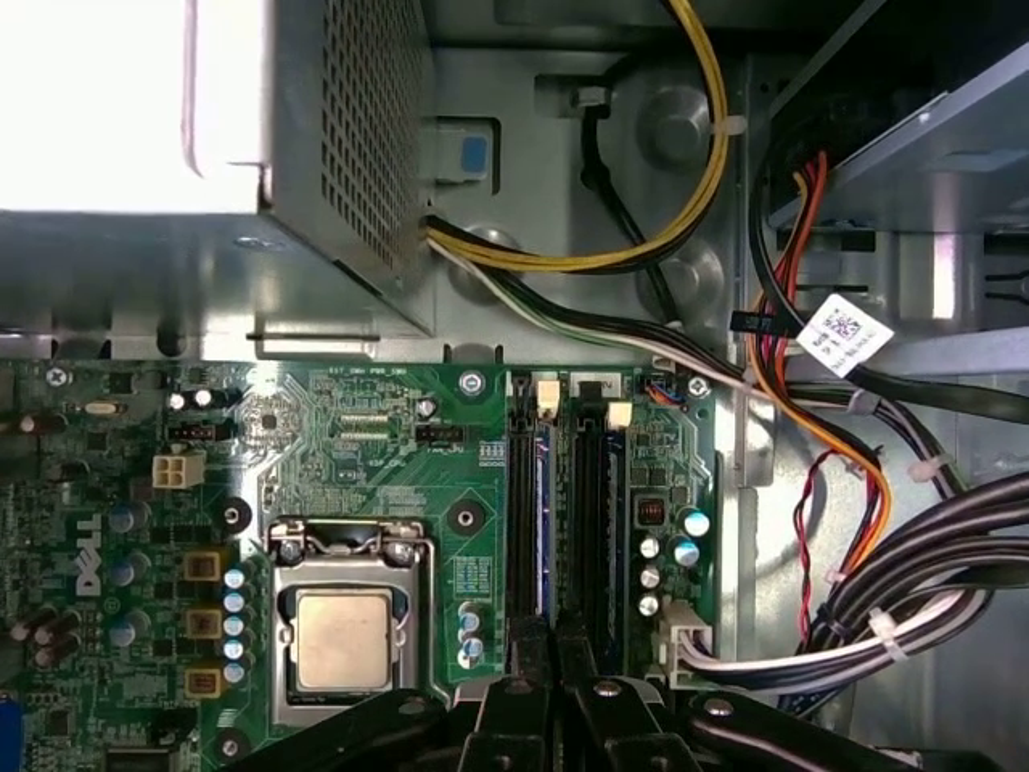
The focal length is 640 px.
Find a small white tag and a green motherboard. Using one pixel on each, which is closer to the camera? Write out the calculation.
Small white tag: pixel (844, 336), depth: about 12.7 cm
Green motherboard: pixel (388, 435), depth: about 20.4 cm
Compare the depths: 12.7 < 20.4
Closer to the camera: small white tag
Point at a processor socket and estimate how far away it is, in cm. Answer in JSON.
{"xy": [343, 634], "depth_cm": 19.7}
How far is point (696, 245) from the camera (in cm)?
21.4
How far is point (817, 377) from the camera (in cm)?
18.5
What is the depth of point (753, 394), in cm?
20.7
